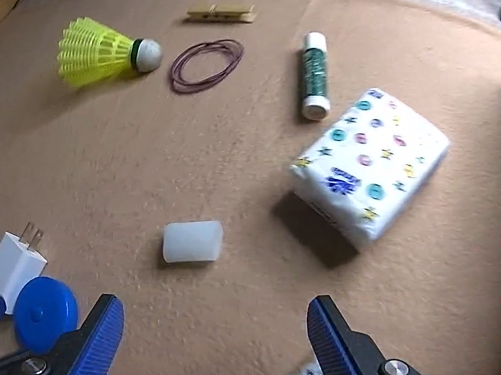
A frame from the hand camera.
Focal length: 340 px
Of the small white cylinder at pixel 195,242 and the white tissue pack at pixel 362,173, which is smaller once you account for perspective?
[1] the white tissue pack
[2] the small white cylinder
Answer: [2] the small white cylinder
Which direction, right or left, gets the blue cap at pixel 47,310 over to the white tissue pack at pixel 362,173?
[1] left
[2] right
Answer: [2] right
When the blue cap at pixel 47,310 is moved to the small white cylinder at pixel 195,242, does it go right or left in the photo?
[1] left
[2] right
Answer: [2] right
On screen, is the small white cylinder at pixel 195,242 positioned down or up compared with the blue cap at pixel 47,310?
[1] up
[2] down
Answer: [1] up
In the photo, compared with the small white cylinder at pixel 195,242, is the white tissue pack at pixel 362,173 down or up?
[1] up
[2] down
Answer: [1] up
